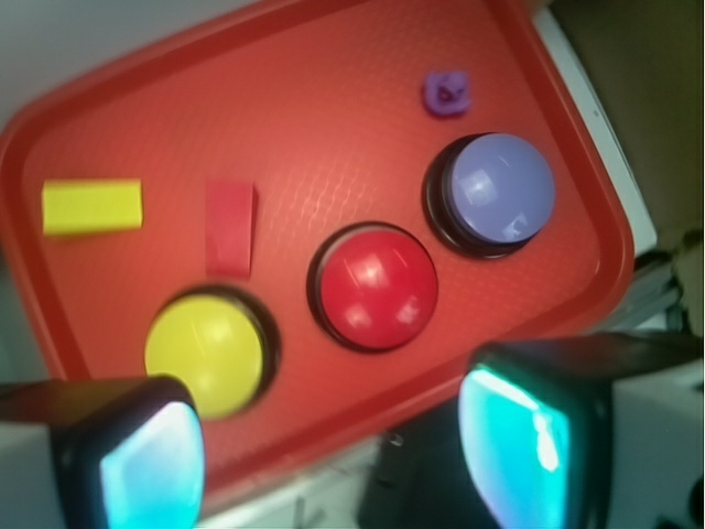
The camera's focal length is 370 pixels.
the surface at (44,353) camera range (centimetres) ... 22.4
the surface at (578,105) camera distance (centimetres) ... 27.5
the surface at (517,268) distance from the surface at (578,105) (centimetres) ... 14.7
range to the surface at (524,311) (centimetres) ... 25.8
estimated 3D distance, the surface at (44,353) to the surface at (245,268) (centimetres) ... 14.3
